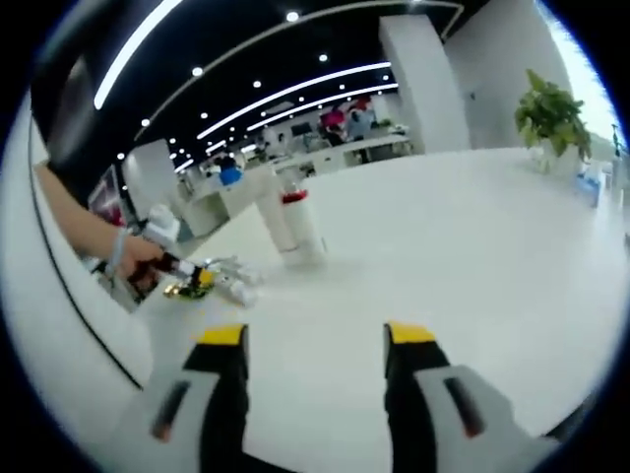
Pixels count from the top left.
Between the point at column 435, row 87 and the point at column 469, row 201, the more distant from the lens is the point at column 435, row 87.
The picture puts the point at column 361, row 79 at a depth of 4513 mm.
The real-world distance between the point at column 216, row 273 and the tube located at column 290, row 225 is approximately 238 mm.
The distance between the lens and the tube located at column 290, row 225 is 327 mm.
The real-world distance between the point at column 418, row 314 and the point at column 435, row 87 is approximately 2803 mm.
